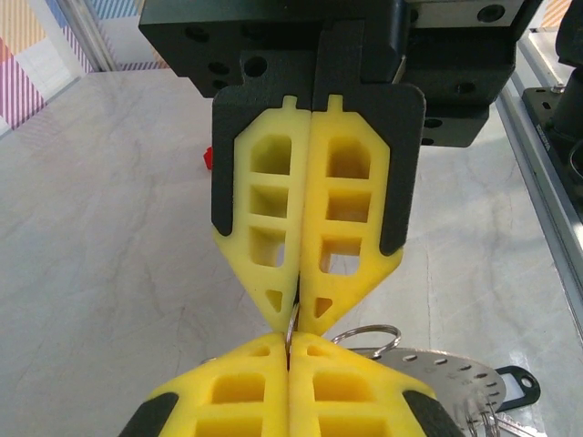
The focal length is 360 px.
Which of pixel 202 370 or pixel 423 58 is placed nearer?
pixel 202 370

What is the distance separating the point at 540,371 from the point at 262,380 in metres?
0.227

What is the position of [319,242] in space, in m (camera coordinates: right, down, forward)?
(0.008, 0.006, 0.091)

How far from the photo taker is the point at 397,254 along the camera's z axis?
0.288 feet

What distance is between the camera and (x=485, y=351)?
9.07 inches

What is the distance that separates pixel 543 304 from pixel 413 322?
0.091 m

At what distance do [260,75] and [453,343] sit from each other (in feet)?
0.719

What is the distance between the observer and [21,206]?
416 millimetres

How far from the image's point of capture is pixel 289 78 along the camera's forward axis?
90mm

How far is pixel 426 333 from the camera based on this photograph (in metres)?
0.244

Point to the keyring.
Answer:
(366, 329)

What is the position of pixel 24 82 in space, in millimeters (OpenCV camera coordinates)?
(-447, -234, 603)

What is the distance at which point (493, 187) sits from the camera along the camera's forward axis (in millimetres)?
333

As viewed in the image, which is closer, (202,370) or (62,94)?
(202,370)

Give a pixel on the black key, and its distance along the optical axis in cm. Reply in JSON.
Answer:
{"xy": [516, 387], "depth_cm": 21.2}

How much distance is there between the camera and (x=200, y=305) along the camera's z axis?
286 mm

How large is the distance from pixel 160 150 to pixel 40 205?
0.152 meters

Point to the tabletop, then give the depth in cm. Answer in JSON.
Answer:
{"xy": [110, 228], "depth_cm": 36.7}

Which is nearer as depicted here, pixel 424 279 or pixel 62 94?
pixel 424 279

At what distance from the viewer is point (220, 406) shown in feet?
0.198
